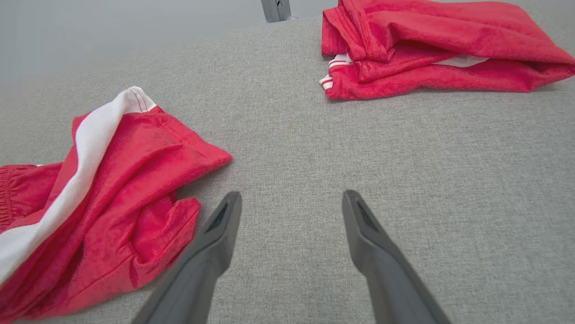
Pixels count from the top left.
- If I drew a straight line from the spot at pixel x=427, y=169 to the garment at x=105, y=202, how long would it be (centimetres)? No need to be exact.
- Approx. 23 cm.
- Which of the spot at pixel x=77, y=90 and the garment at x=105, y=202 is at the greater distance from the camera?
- The spot at pixel x=77, y=90.
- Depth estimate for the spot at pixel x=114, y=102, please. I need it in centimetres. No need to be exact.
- Approx. 22 cm.
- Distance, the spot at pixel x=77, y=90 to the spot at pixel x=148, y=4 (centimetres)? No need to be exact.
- Approx. 39 cm.
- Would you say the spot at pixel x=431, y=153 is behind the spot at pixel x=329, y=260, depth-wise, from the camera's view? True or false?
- True.
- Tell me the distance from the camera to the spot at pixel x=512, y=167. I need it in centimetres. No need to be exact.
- Approx. 18 cm.
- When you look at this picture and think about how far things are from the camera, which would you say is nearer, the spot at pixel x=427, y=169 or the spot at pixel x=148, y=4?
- The spot at pixel x=427, y=169.
